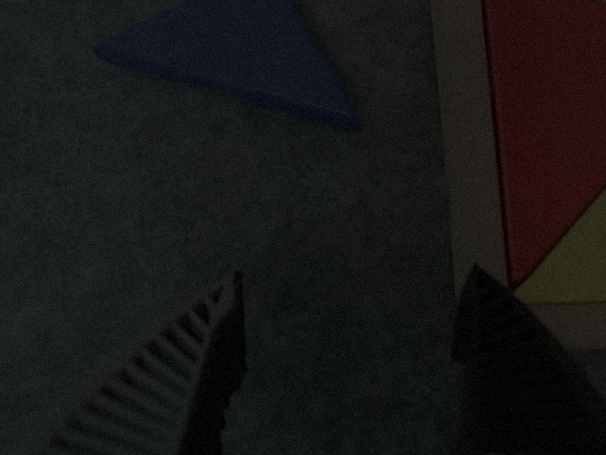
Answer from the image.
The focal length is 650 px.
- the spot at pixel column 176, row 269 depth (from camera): 13 centimeters
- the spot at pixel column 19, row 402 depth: 13 centimeters
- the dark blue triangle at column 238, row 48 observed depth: 13 centimeters
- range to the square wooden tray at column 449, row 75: 13 centimeters
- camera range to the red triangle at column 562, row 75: 13 centimeters
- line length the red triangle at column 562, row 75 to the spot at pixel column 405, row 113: 3 centimeters
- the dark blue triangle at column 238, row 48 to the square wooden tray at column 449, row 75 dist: 4 centimeters
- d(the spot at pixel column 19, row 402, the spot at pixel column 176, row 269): 4 centimeters
